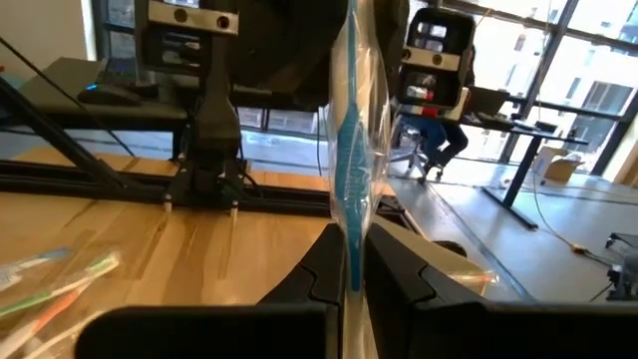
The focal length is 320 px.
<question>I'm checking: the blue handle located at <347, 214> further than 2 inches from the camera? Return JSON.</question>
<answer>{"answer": true}</answer>
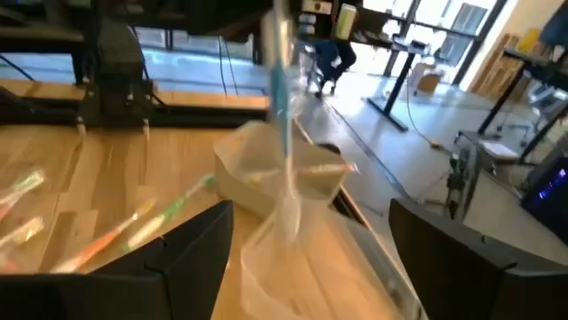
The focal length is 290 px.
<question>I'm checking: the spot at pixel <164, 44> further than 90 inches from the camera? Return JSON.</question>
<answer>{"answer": true}</answer>
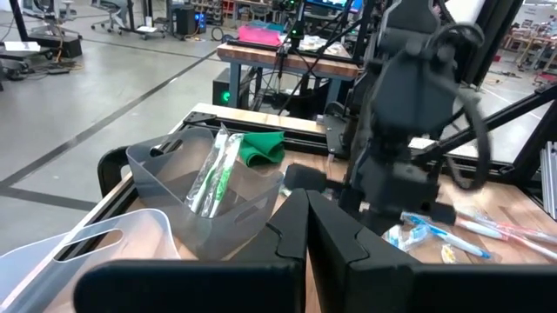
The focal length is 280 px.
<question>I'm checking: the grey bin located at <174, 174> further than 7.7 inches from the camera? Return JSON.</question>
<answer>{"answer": true}</answer>
